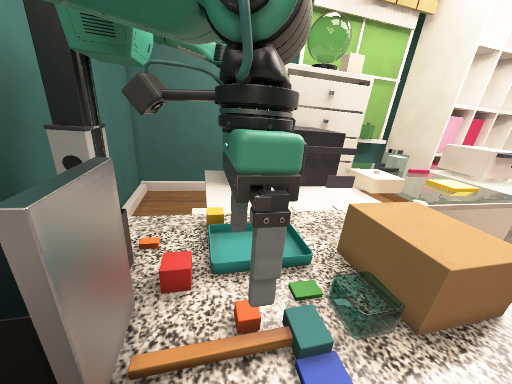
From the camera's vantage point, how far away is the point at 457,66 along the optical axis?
2375 mm

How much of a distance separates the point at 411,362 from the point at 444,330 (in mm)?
106

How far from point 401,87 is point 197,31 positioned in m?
4.008

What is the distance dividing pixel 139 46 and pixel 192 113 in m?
1.976

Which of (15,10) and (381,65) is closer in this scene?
(15,10)

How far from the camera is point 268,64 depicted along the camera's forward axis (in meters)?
0.137

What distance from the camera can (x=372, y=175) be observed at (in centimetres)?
113.8

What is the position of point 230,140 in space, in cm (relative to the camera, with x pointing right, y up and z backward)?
(-2.0, 3.9, -16.1)

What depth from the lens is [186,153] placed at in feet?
9.120

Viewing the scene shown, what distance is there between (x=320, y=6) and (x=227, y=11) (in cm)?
299.8

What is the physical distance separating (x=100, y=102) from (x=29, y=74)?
0.760 meters

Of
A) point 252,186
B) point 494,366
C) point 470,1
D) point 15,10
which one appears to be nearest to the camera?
point 252,186

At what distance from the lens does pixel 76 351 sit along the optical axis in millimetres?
178

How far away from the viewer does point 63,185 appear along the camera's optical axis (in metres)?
0.164

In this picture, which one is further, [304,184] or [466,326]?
[304,184]

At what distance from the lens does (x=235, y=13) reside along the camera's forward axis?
0.128 meters

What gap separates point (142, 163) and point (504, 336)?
3.058 metres

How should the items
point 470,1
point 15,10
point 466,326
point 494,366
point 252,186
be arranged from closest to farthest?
point 252,186, point 494,366, point 466,326, point 15,10, point 470,1

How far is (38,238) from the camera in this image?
137 millimetres

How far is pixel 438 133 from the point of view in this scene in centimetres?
256.9

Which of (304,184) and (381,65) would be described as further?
(381,65)

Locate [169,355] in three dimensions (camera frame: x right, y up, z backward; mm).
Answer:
(-106, -201, -259)

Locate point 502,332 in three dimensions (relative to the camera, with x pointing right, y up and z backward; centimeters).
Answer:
(41.1, -23.4, -35.1)
